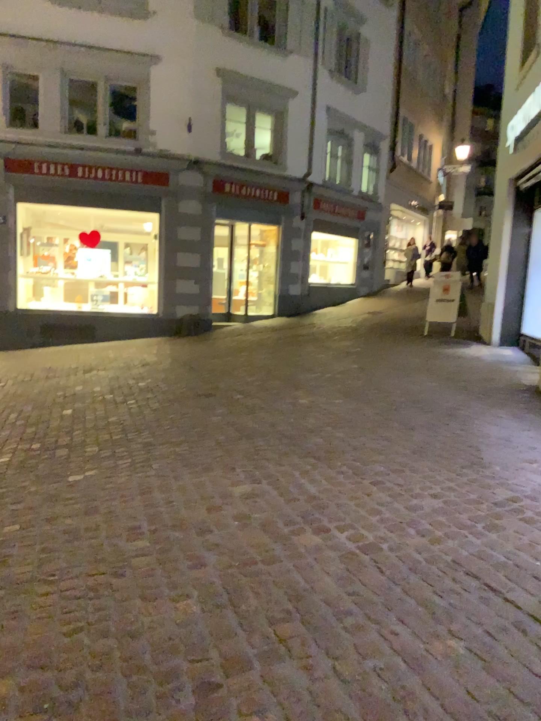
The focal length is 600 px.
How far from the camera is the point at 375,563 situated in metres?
2.53

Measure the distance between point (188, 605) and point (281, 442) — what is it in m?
2.13

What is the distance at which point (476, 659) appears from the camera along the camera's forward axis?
189cm

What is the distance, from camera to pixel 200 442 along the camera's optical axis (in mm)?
4500

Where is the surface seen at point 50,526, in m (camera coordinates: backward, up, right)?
(-3.18, -0.93, -1.16)

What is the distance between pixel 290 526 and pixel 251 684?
1137mm

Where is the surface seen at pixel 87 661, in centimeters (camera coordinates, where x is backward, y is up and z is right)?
(-202, -105, -61)

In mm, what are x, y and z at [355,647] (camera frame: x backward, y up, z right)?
(-1980, -979, 284)

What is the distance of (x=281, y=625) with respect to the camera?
2.13 m

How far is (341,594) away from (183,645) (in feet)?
2.06

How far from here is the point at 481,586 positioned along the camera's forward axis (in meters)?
2.31

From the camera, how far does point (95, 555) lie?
2.82 metres

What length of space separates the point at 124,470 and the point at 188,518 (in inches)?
39.8

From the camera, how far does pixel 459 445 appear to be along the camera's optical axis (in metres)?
4.13

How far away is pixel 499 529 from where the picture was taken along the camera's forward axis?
9.14ft

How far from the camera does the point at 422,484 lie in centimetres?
341

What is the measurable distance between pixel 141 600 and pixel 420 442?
96.8 inches
